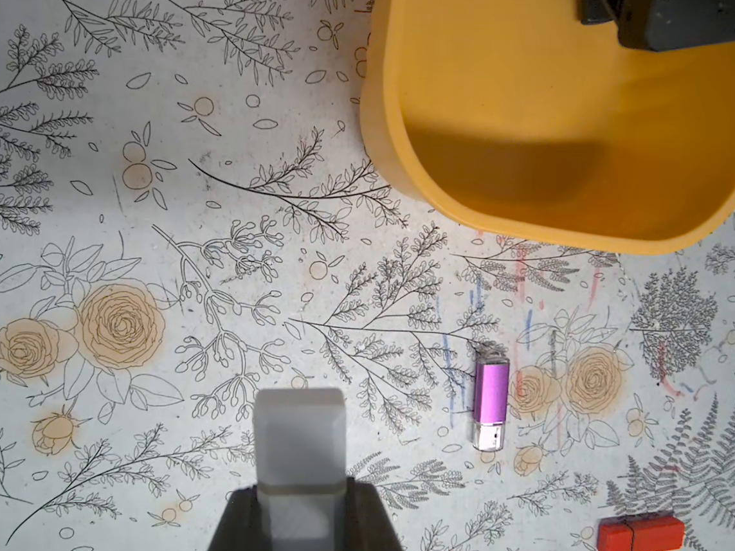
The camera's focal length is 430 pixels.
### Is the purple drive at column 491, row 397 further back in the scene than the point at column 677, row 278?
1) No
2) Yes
1)

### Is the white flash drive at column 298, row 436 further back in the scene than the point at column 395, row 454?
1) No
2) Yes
1)

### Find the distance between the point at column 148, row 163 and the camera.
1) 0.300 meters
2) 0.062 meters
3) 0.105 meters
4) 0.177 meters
4)

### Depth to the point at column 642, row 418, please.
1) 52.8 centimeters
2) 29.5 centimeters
2)

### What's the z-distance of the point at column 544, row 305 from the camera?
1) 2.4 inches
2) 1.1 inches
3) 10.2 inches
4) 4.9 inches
3)

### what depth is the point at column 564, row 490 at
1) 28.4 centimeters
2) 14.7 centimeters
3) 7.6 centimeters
1)

